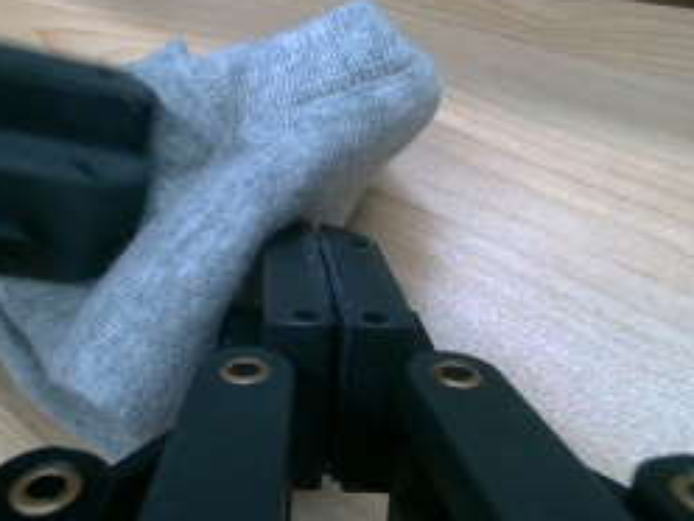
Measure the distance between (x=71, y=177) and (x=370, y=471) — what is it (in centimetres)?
5.4

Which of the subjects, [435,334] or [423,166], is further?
[423,166]

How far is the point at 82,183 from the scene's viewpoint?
0.07m

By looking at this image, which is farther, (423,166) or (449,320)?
(423,166)

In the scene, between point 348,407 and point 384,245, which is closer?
point 348,407

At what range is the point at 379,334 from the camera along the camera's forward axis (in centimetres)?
7.3

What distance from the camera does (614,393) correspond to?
0.11 metres

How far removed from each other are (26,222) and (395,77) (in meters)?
0.06

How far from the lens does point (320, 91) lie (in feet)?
0.29

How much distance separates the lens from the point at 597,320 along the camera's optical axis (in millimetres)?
116

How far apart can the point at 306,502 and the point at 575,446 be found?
1.78 inches

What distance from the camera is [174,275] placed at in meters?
0.08

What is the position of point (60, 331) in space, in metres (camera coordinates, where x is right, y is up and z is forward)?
(-0.045, -0.011, 0.091)

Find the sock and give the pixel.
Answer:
(261,158)

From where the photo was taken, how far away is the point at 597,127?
13.9 centimetres

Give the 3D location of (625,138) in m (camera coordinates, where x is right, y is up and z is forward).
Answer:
(0.058, 0.026, 0.136)

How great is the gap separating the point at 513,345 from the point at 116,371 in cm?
7.2

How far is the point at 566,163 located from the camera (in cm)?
13.5
